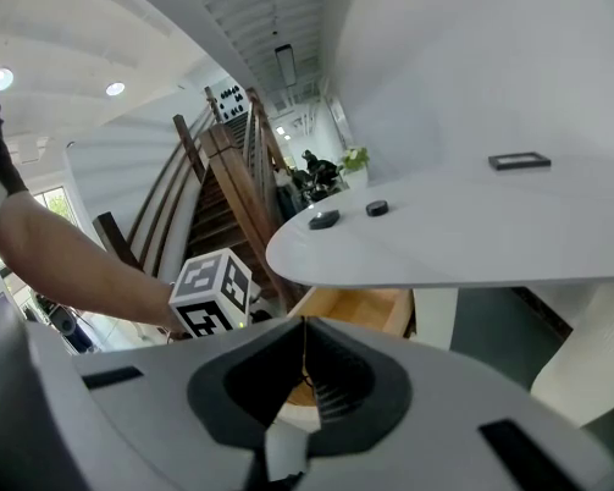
In this image, the depth of point x=283, y=137 is roughly 4.60 m.
In this image, the depth of point x=238, y=126 is roughly 3.63 m.
The vector from point x=288, y=65 to point x=283, y=137 has a length of 2.92 m.
Looking through the camera, point x=183, y=105 is about 2.75 m away.
